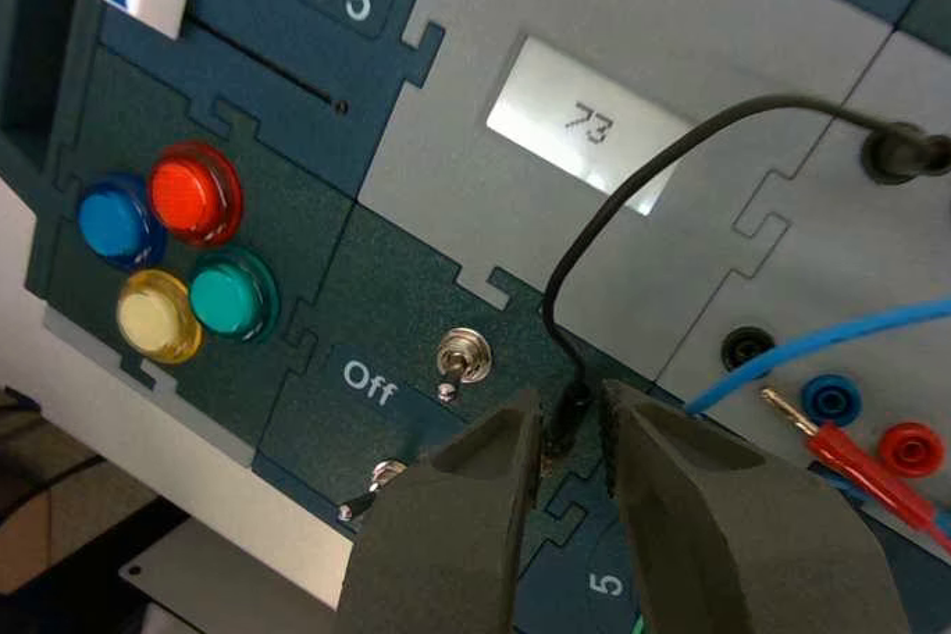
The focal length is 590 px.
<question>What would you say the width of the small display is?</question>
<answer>1.0 inches</answer>
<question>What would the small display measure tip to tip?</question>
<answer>1.7 inches</answer>
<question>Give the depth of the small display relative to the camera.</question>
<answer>6.0 inches</answer>
